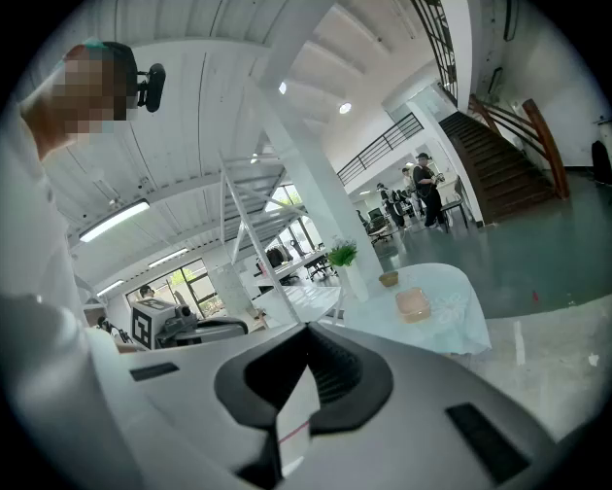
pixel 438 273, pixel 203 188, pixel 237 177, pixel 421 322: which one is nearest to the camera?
pixel 421 322

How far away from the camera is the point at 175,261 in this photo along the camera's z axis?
11.885ft

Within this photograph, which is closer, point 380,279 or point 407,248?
point 380,279

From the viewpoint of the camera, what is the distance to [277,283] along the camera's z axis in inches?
33.76

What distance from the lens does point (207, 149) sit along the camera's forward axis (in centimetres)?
156.0

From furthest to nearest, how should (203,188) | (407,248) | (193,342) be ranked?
(407,248) > (203,188) > (193,342)

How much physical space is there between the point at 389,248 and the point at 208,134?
3.736m

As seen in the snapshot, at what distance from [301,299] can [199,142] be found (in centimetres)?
227.9

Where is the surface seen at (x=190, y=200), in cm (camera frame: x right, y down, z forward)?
(-219.7, -85.5, 234.2)

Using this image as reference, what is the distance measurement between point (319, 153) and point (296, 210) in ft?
1.523

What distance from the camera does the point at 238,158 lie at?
961mm

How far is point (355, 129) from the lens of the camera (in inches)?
196.87

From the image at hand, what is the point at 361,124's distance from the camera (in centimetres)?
471.7

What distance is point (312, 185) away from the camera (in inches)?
36.73

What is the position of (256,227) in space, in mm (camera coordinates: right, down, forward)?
(-419, -146, 1217)

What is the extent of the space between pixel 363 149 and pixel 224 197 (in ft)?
20.218

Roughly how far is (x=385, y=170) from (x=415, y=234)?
352.2cm

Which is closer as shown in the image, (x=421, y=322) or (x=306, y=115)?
(x=421, y=322)

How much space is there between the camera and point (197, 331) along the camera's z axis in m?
0.168

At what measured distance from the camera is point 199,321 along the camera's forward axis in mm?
209

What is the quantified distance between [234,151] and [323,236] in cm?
195.6

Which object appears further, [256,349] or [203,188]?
[203,188]

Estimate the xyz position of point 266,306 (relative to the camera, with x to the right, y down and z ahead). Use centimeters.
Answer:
(-51.7, 80.8, 180.5)
